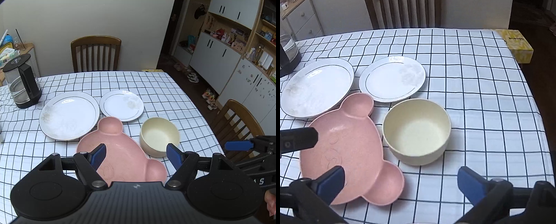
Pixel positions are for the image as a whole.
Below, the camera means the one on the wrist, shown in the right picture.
camera depth of the large white plate near (317, 87): 49.6 centimetres.
the spot at pixel (302, 44) observed depth: 65.8 centimetres.
extra depth of the small white plate near (392, 79) over the pink bear-shaped plate near (348, 145): 10.5 centimetres.
how much farther the cream bowl near (418, 131) is than the spot at pixel (349, 215): 9.8 centimetres.
depth reading for the spot at pixel (287, 117): 44.4 centimetres.
